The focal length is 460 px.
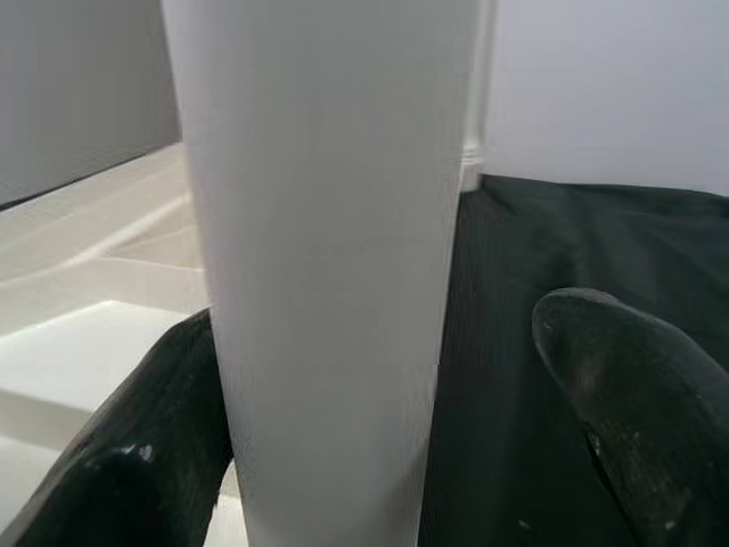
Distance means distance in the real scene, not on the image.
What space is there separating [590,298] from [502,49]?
18.47 inches

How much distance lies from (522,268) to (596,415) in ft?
0.75

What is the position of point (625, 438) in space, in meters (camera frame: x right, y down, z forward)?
(0.039, 0.025, 0.068)

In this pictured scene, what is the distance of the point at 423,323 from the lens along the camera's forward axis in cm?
6.6

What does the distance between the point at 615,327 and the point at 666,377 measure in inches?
0.47

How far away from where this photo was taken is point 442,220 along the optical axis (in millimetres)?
63

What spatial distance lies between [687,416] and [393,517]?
4.8 cm

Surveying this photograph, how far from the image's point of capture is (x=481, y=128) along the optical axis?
1.680 feet

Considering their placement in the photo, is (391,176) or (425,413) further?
(425,413)

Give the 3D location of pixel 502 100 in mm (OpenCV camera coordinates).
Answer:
(150, -179, 498)

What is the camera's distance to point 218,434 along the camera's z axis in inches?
2.71

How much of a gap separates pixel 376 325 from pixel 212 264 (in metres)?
0.02

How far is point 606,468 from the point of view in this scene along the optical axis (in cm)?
7.0

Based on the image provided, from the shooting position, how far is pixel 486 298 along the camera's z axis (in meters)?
0.26

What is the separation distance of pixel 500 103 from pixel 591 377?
48.0 centimetres

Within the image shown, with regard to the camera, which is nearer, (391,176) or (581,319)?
(391,176)

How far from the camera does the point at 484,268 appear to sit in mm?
293

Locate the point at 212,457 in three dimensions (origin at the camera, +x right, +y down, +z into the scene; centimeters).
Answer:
(-2.2, 2.8, 6.8)

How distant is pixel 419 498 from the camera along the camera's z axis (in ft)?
0.28

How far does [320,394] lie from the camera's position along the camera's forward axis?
2.47 inches

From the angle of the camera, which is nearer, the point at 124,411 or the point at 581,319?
the point at 124,411
